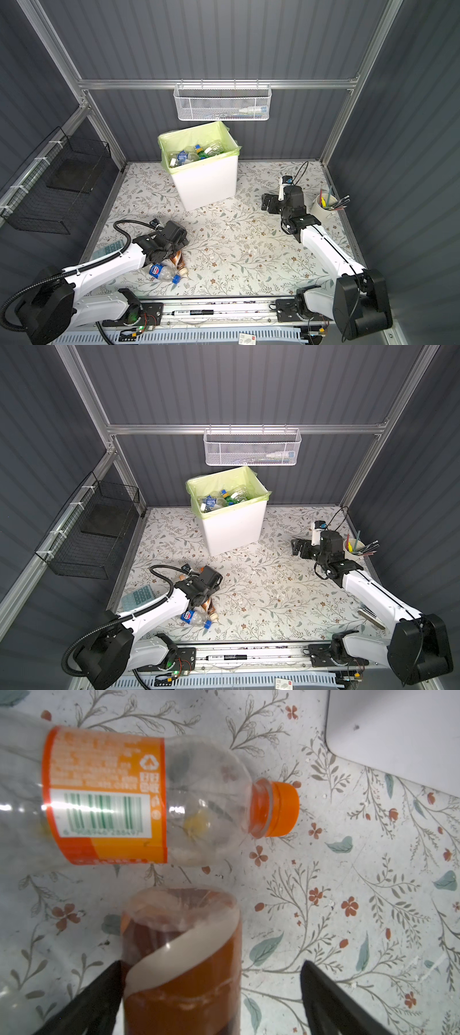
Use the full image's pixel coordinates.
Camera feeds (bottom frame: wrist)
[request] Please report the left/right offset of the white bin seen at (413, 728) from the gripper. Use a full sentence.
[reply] Lining my fingers up with the white bin seen at (413, 728) takes a sideways move of 13.3 cm right.
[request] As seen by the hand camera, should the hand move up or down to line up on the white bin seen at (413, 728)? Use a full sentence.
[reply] In the camera picture, the vertical way to aim at the white bin seen at (413, 728) is up.
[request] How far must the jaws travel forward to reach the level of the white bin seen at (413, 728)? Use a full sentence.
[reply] The along-axis distance from the fingertips to the white bin seen at (413, 728) works out to 8.6 cm.
